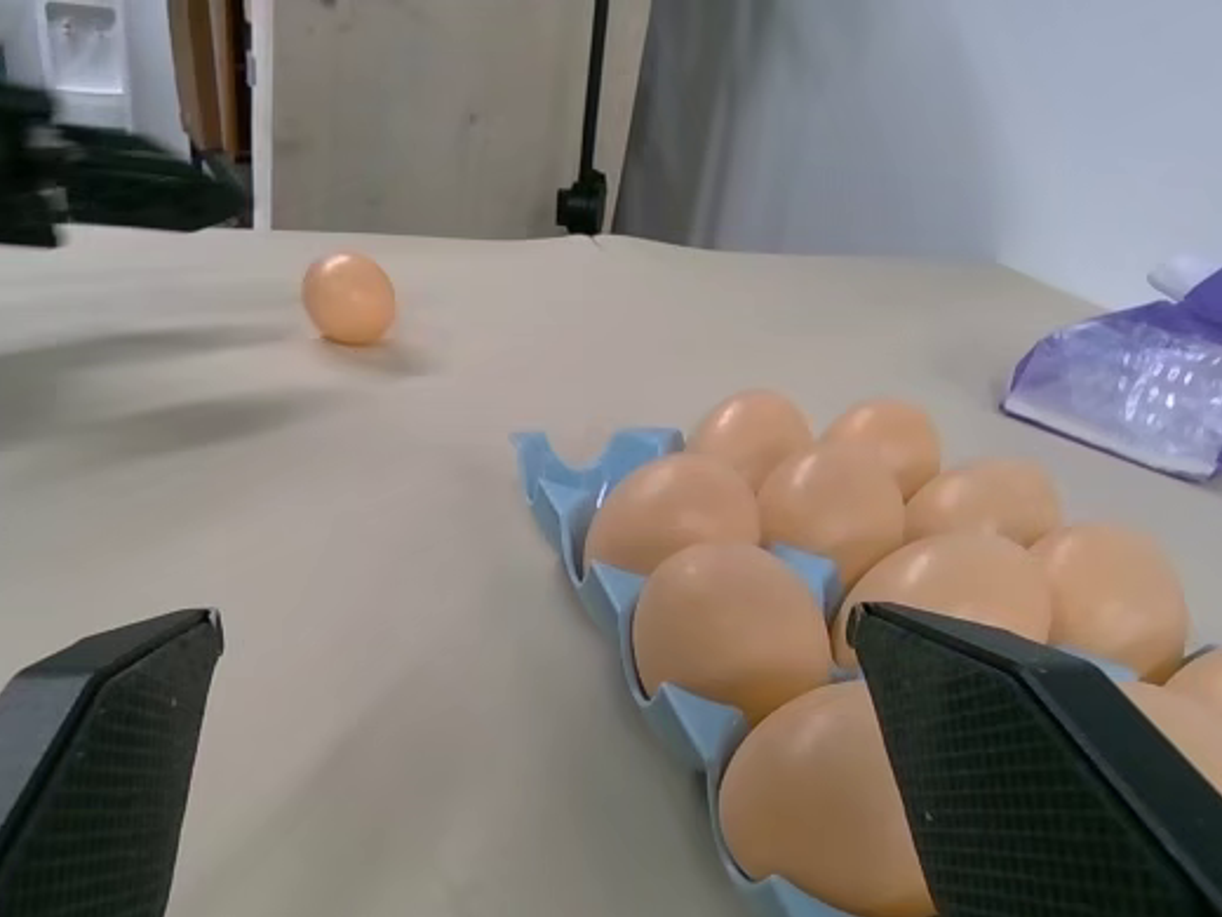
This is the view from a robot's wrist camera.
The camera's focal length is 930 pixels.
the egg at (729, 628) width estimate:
42mm
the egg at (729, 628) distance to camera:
196mm
